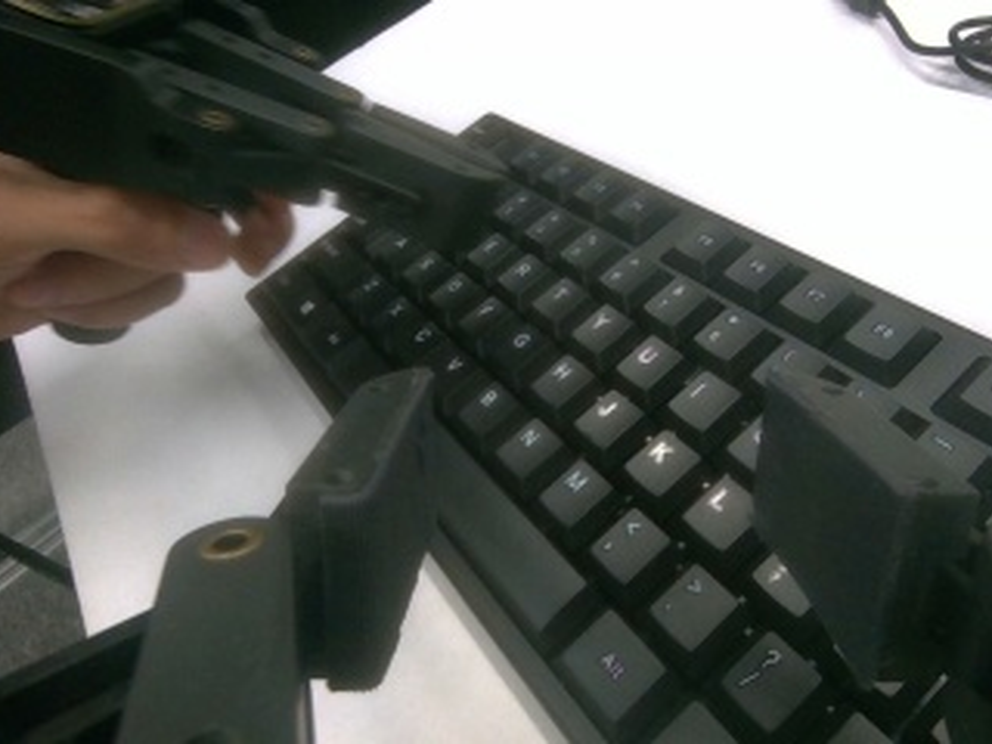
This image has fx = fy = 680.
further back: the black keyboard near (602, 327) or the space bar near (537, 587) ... The black keyboard
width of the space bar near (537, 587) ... 1.7 cm
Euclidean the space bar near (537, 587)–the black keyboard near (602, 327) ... 7.5 cm
